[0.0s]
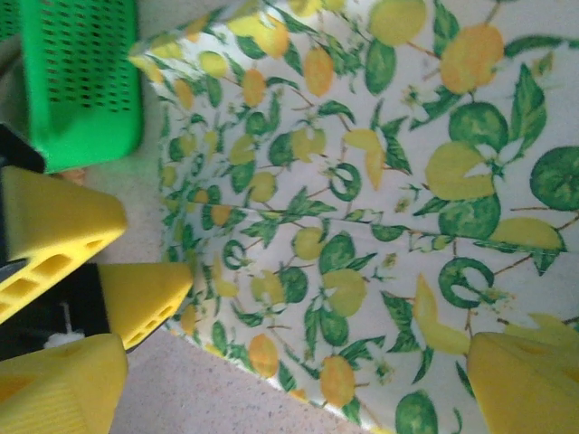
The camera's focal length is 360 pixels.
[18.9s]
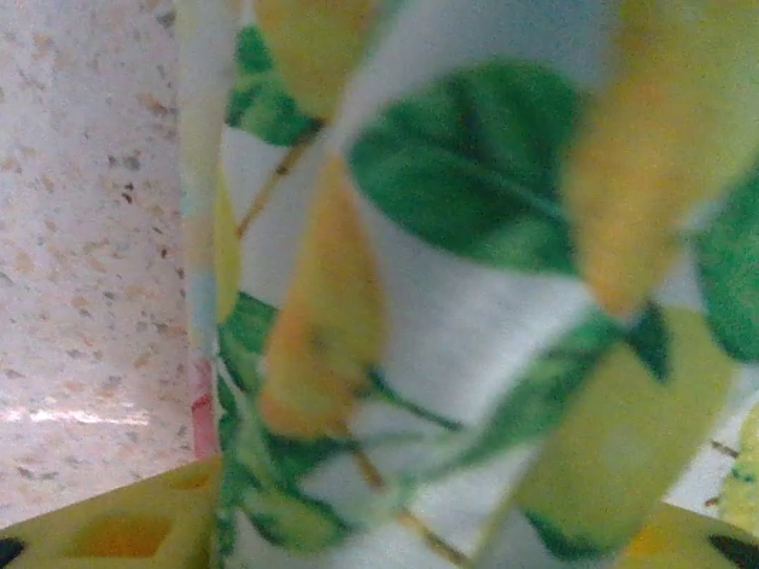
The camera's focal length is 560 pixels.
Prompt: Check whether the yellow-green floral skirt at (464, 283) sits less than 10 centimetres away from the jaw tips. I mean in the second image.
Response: Yes

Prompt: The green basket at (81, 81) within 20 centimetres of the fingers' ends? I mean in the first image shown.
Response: No

